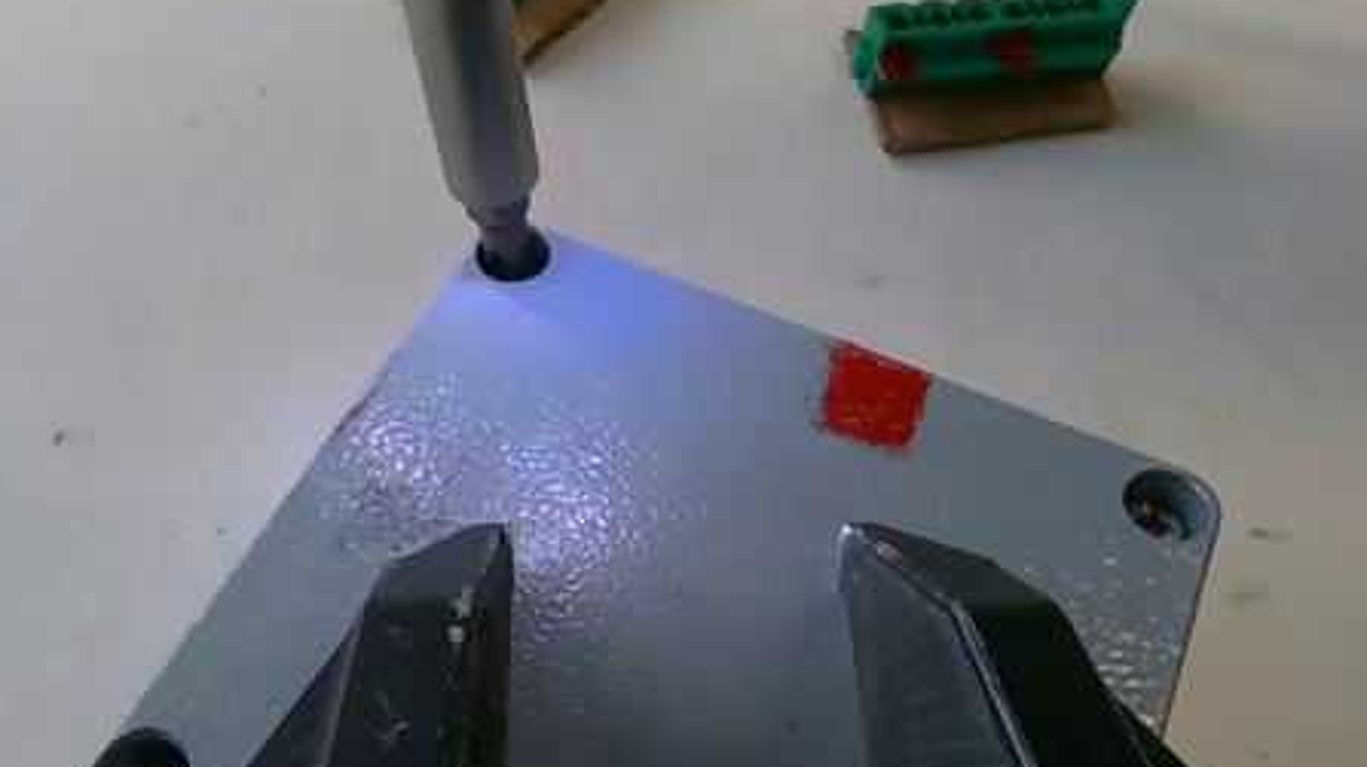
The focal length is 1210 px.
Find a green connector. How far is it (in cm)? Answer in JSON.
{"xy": [1019, 35], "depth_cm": 20.4}
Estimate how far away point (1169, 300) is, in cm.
19.4
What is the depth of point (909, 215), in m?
0.20
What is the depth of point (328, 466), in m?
0.11
